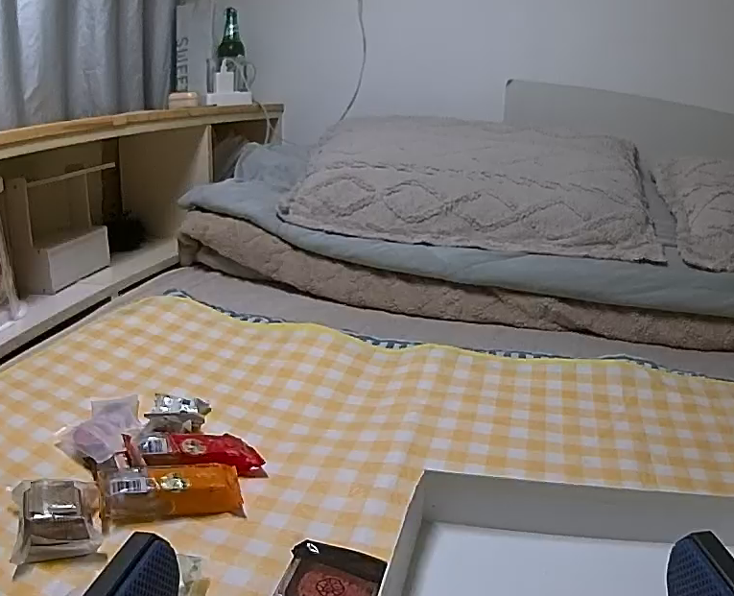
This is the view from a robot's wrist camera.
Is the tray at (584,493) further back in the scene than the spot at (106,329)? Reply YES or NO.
NO
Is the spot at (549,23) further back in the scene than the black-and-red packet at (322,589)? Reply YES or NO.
YES
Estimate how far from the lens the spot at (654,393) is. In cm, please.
Roughly 69.1 centimeters
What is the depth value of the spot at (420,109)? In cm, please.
Roughly 143.2 centimeters
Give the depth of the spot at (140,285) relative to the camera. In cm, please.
Roughly 105.8 centimeters
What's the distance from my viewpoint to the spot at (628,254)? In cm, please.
Roughly 97.7 centimeters
